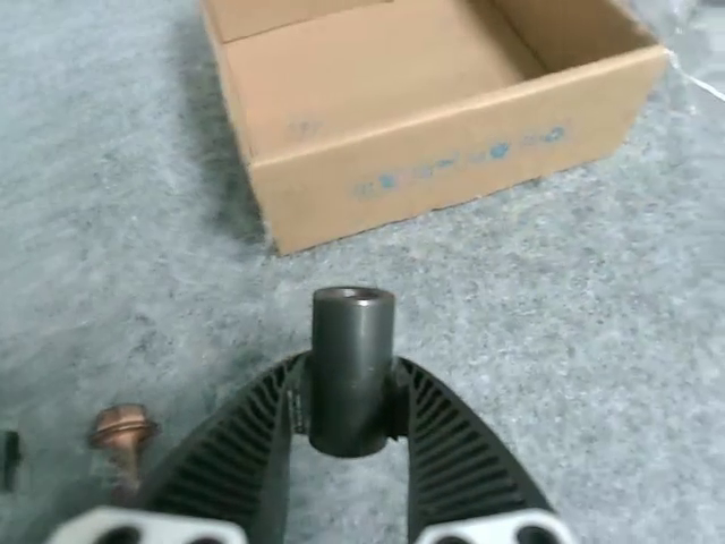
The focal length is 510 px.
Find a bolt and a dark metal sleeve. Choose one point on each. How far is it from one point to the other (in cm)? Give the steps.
Bolt: at (125, 427), depth ≈ 16.4 cm
Dark metal sleeve: at (351, 359), depth ≈ 11.5 cm
Gap across the image ≈ 8.0 cm
Depth gap = 16.4 − 11.5 = 4.9 cm
Total distance = √(gap across the image² + depth gap²) = √(8.0² + 4.9²) = 9.4 cm
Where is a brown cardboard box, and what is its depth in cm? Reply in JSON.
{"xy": [346, 102], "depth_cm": 24.7}
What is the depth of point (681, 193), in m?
0.21
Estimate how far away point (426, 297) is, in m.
0.19
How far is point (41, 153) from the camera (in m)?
0.24
